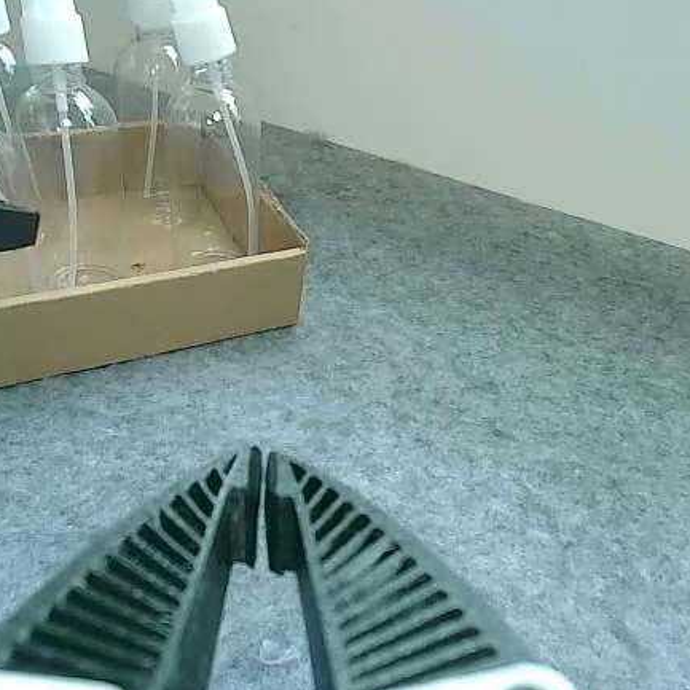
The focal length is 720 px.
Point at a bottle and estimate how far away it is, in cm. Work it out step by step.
Position in the image: (212, 123)
Endpoints: (169, 105), (252, 102)
Size in the image = √((252 − 169)² + (105 − 102)²) = 83 px
Actual size ≈ 3.5 cm
Distance from the camera = focal length × actual size / size in the image = 720 × 3.5 / 83 = 30.4 cm
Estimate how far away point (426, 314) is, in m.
0.350
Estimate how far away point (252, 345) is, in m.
0.320
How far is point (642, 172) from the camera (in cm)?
41.2
